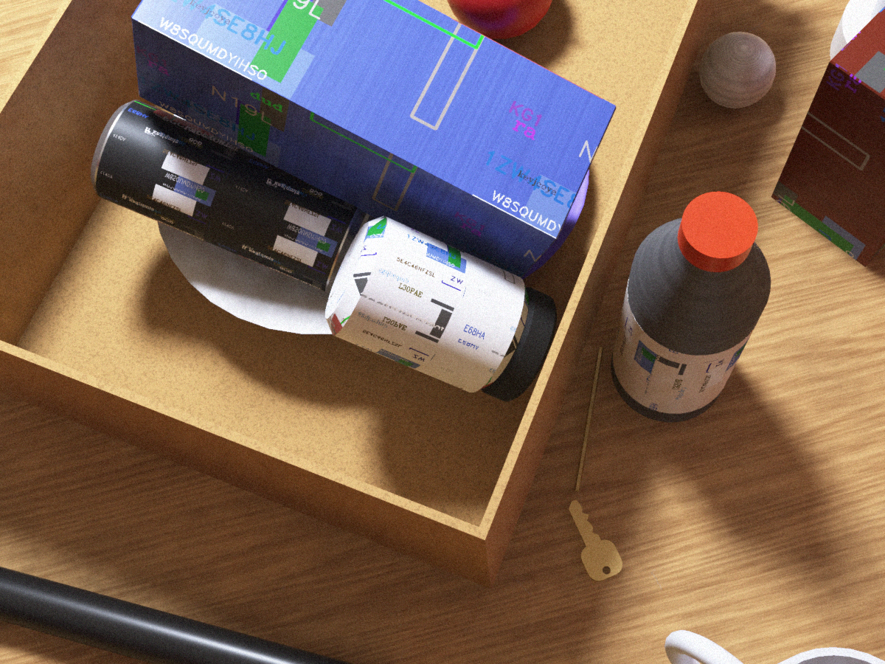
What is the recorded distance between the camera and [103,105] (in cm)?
62.6

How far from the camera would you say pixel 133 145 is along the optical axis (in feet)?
1.78

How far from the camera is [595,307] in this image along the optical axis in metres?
0.58

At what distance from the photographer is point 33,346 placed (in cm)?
62.3

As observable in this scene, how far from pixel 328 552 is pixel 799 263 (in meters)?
0.30

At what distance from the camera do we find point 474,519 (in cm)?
57.0

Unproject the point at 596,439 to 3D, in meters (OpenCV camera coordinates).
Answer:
(0.081, 0.056, 0.586)

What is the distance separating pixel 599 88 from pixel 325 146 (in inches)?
8.77

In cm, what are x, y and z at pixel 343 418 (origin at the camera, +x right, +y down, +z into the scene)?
(-5.3, 4.6, 59.5)

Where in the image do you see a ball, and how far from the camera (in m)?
(737, 69), 0.621 m

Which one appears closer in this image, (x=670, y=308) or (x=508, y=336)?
(x=670, y=308)

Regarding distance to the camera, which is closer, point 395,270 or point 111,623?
point 395,270

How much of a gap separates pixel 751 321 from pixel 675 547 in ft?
0.46

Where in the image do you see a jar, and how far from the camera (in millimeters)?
[440,310], 501 millimeters

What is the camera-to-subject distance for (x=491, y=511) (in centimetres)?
45.3

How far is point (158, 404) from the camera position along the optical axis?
479 millimetres

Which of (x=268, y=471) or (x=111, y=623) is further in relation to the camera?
(x=111, y=623)

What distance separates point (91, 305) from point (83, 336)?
0.02m

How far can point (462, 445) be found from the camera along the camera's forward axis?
58.6 centimetres
